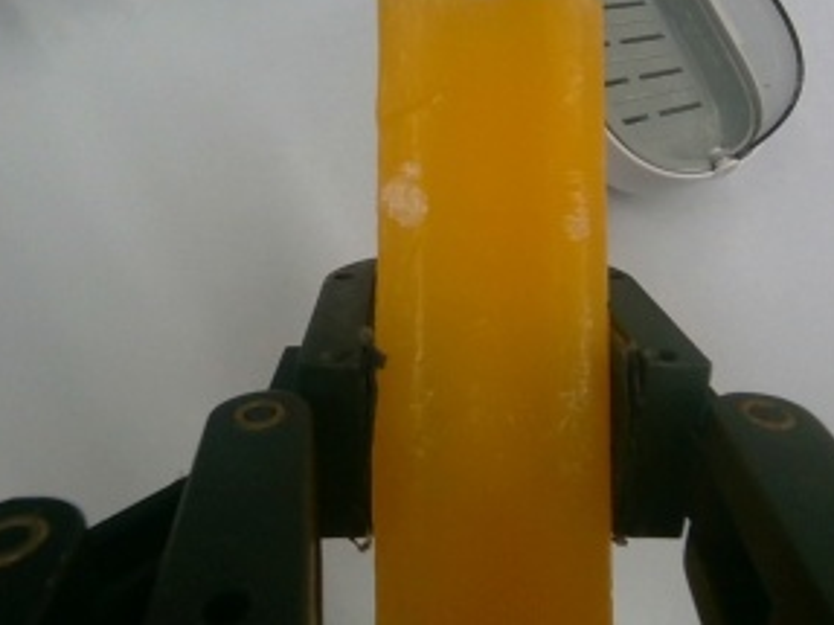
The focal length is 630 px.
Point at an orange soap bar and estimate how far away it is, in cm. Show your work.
Position in the image: (492, 297)
Endpoints: (376, 299), (605, 299)
Span in the image = 605 - 376 = 229 px
Real span ~ 3.0 cm
Distance from the camera = focal length * real span / span in the image = 630 * 3.0 / 229 = 8.3 cm
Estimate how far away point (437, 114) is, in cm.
8.5
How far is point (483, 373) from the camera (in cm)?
8.1
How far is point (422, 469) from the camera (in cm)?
8.1
